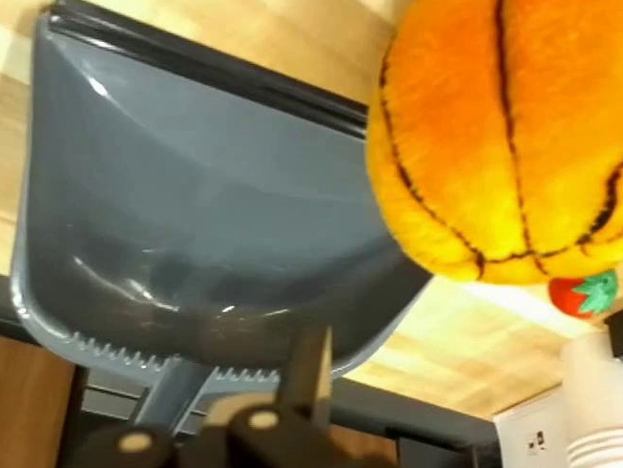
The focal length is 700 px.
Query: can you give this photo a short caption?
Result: plush ball and dustpan on a wooden surface
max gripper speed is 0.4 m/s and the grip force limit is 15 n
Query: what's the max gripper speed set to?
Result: 0.4 m/s
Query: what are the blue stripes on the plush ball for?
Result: the lines on the plush ball are black, not blue.
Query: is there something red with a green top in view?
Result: yes, there is
Query: Looking at this photo, what's the depth of point (13,260), in cm? No need to be exact.
Result: Point (13,260) sits about 34 centimetres away.
